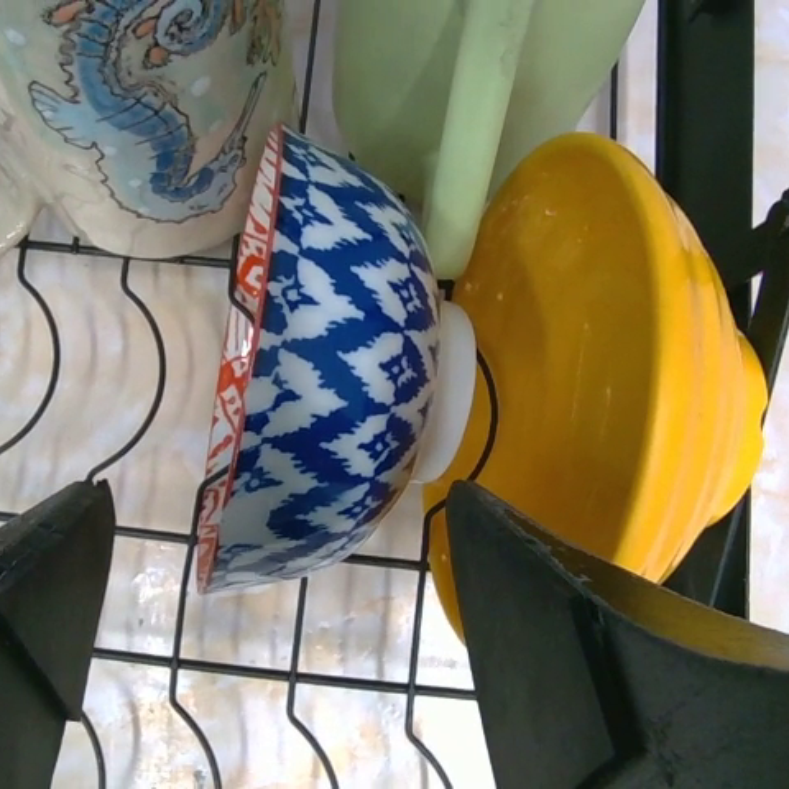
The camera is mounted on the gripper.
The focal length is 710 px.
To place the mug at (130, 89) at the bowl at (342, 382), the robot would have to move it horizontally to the right in the image.
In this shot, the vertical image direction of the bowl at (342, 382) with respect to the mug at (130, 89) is down.
